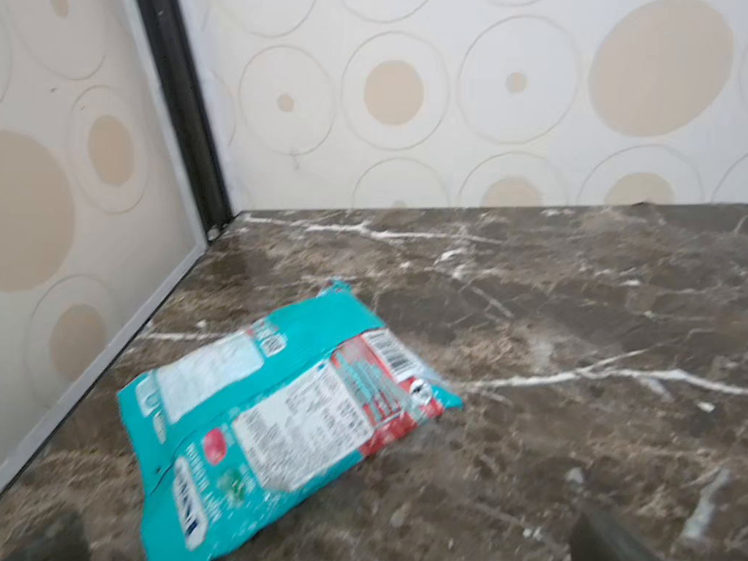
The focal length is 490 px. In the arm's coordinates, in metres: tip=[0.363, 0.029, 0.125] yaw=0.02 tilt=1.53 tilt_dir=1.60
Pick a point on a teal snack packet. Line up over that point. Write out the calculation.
Teal snack packet: pixel (280, 404)
Spot straight below the gripper: below the image
Offset right in the image ~ -0.038 m
Offset up in the image ~ 0.132 m
Image right, in the arm's axes = (cos(yaw), sin(yaw)) = (cos(0.02), sin(0.02)) = (1.000, 0.020)
Image up, in the arm's axes = (-sin(yaw), cos(yaw)) = (-0.020, 1.000)
Move = offset right * image right + offset up * image up = -0.038 * (1.000, 0.020) + 0.132 * (-0.020, 1.000) = (-0.041, 0.131) m
New position = tip + move = (0.363, 0.029) + (-0.041, 0.131) = (0.322, 0.160) m
Length of the move = sqrt((-0.041)**2 + 0.131**2) = 0.137 m
Lined up to begin with (within 0.02 m)? 0.137 >= 0.02, so no
